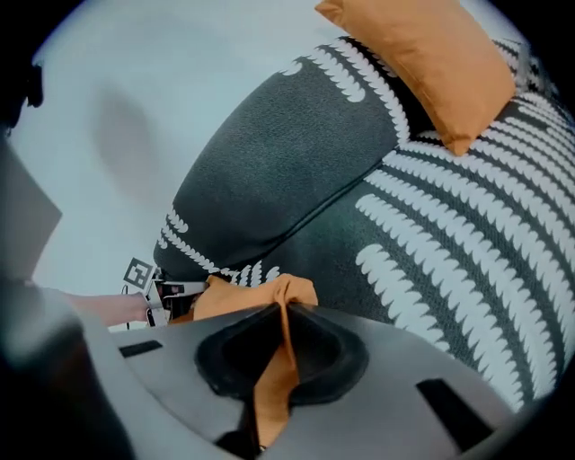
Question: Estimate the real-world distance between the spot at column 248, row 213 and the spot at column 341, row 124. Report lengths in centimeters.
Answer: Approx. 30.2 centimeters

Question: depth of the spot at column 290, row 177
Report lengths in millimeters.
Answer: Approx. 297 millimeters

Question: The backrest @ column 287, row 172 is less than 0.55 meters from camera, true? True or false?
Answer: True

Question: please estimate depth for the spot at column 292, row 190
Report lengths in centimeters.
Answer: Approx. 31.3 centimeters

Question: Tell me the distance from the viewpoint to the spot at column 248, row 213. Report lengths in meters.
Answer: Approx. 0.340 meters

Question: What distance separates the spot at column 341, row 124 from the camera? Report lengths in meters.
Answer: Approx. 0.234 meters

